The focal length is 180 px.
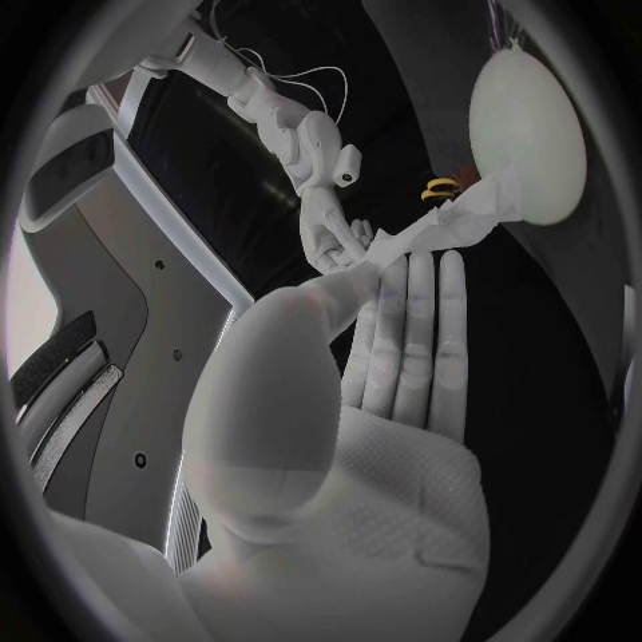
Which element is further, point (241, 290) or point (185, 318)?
point (241, 290)

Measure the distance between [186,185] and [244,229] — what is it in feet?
1.598

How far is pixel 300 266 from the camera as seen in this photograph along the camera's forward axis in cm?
114.0

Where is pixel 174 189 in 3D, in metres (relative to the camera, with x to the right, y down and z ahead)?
(-1.018, -0.722, 0.859)

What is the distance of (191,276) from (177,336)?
0.326m

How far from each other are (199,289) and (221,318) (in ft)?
0.715

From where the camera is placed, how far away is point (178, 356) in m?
0.859

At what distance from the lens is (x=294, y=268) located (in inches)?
46.22

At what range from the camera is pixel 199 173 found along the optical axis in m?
0.823

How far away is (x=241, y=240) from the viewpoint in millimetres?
1099

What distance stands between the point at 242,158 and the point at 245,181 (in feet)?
0.363

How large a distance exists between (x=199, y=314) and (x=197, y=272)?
0.761 ft

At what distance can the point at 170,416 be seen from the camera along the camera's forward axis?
29.69 inches

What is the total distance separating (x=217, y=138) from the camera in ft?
2.370

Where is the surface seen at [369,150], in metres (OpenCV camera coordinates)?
(0.223, -0.666, 0.716)

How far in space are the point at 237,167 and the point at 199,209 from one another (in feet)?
1.208

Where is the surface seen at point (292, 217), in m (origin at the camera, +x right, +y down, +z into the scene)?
(-0.192, -0.503, 1.014)

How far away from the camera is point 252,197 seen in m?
0.940

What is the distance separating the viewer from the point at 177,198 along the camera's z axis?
89.9 centimetres
